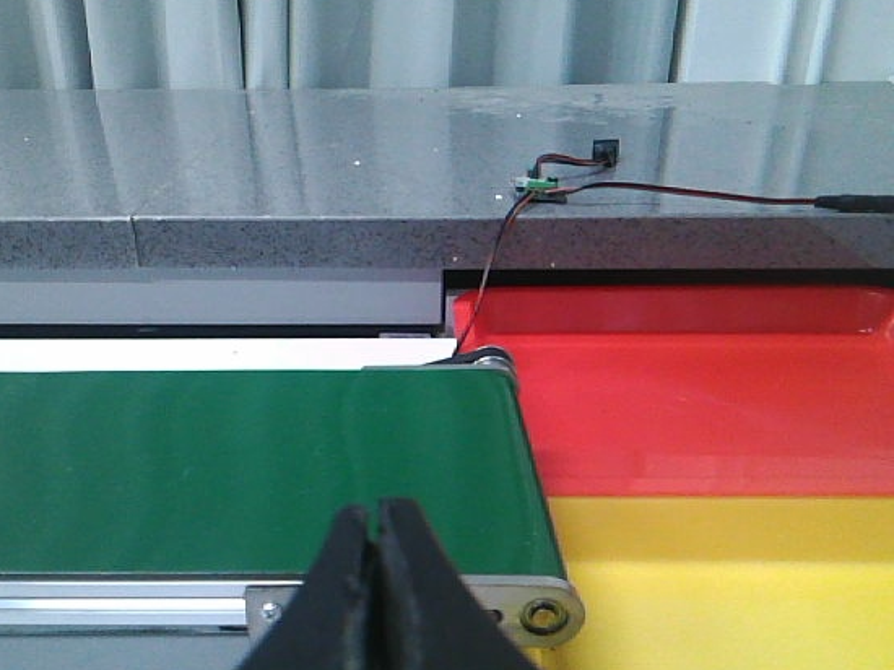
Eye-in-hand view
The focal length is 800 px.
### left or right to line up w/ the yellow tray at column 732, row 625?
right

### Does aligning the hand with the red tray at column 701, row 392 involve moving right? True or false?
true

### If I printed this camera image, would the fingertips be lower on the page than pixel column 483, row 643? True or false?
false

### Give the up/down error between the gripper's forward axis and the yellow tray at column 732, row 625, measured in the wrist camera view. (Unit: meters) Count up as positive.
-0.156

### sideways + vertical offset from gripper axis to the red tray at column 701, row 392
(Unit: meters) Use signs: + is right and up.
(0.206, -0.136)

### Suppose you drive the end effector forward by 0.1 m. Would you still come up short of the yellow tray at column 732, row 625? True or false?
true

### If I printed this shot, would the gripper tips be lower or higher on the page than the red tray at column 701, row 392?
lower

